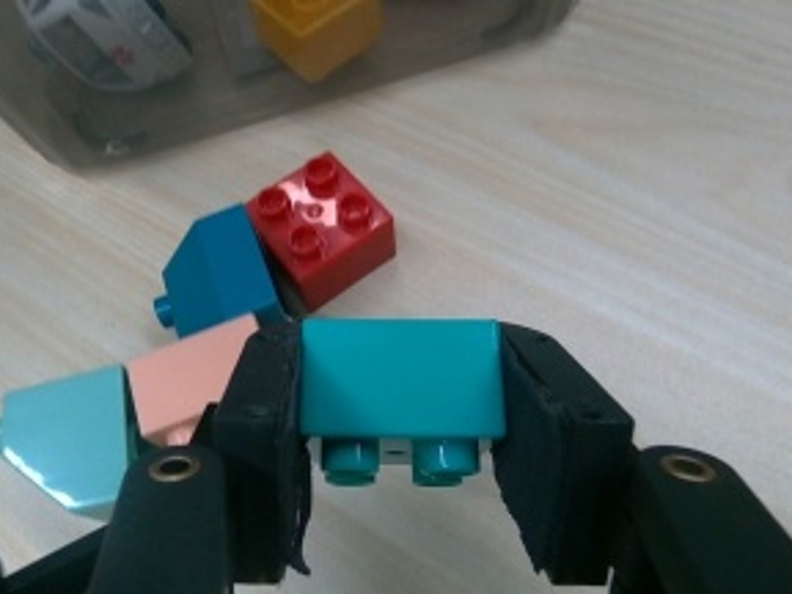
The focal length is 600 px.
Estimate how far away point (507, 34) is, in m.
0.199
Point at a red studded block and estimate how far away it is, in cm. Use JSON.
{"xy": [323, 226], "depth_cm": 16.1}
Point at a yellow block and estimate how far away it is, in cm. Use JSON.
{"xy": [314, 34], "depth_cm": 17.6}
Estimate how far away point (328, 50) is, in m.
0.183
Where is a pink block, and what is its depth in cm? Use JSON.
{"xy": [177, 378], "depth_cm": 13.4}
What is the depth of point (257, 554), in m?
0.077
